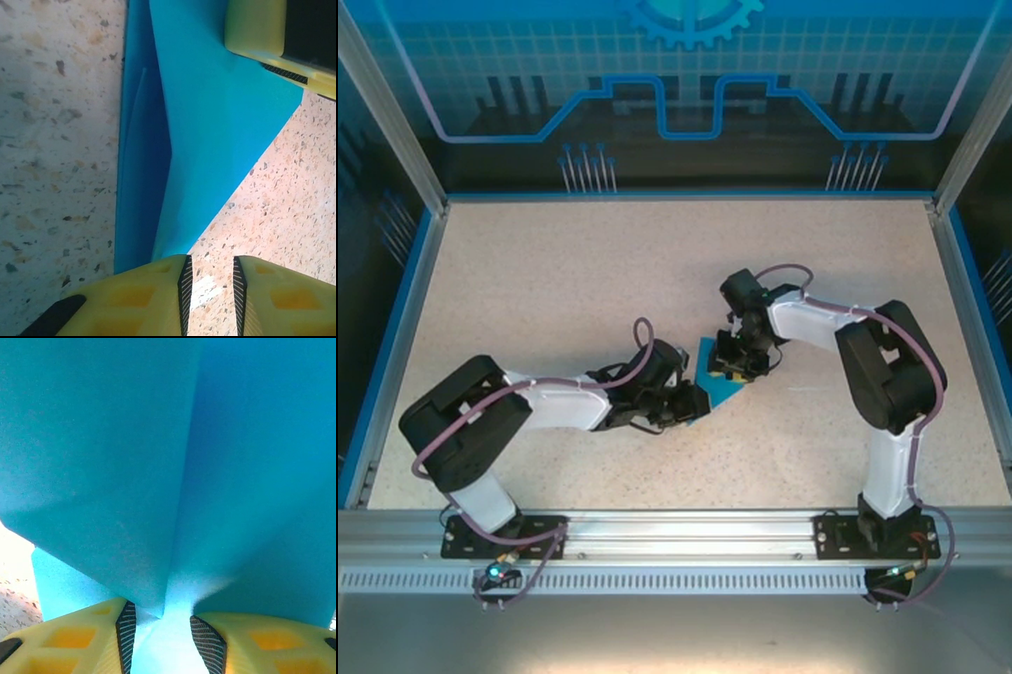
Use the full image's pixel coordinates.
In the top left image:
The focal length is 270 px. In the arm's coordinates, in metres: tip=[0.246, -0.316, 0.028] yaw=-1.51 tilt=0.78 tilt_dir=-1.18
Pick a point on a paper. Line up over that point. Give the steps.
Paper: at (209, 120)
Spot straight below the gripper: (180, 246)
Offset right in the image ≈ 0.014 m
Offset up in the image ≈ 0.048 m
Image right, in the arm's axes = (cos(yaw), sin(yaw)) = (cos(-1.51), sin(-1.51)) = (0.061, -0.998)
Image up, in the arm's axes = (-sin(yaw), cos(yaw)) = (0.998, 0.061)
Move = offset right * image right + offset up * image up = 0.014 * (0.061, -0.998) + 0.048 * (0.998, 0.061) = (0.049, -0.011) m
Target = tip + move = (0.246, -0.316) + (0.049, -0.011) = (0.295, -0.327) m
Distance to move = sqrt(0.049^2 + (-0.011)^2) = 0.050 m
Lined up already (within 0.02 m)? 0.050 >= 0.02, so no
